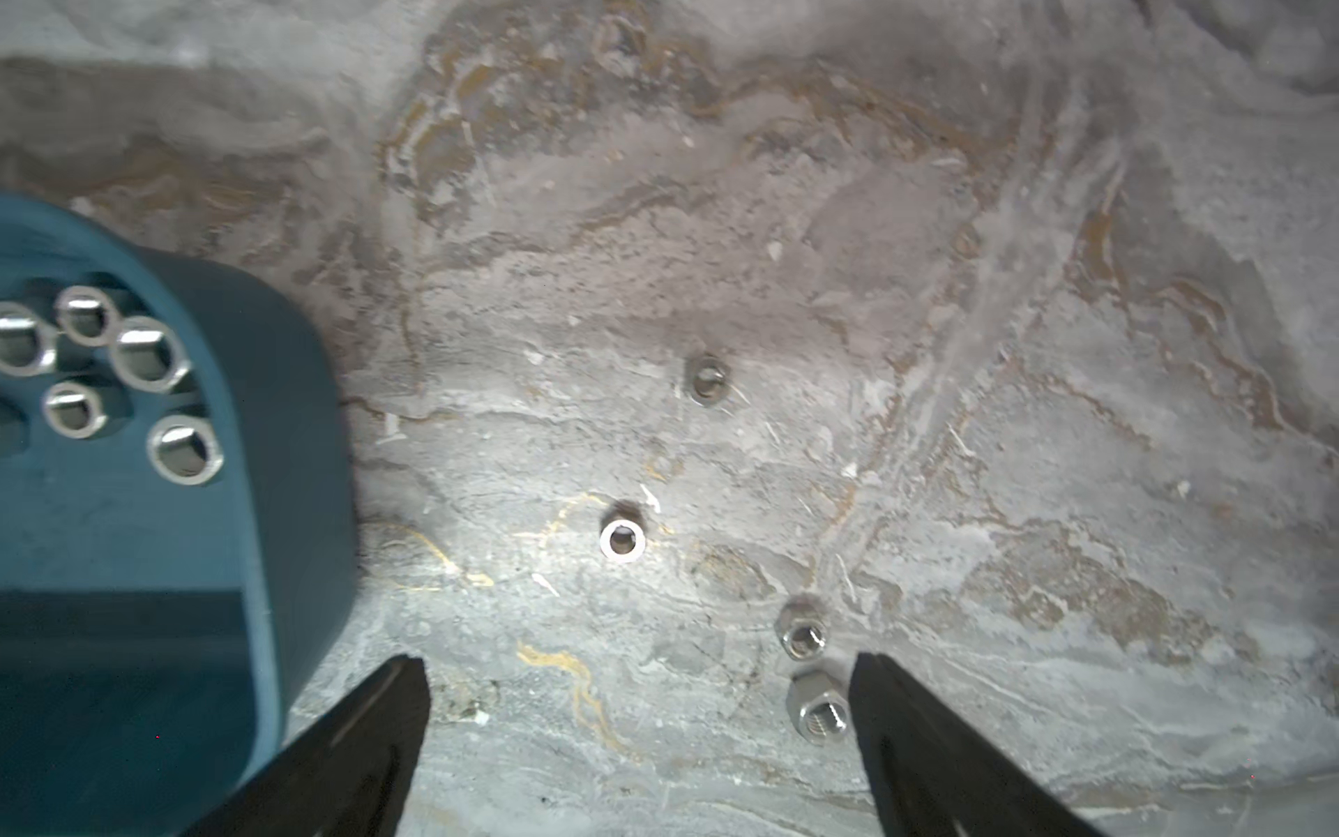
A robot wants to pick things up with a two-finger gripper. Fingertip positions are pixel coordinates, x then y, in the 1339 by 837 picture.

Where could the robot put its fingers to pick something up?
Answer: [[572, 536], [669, 533]]

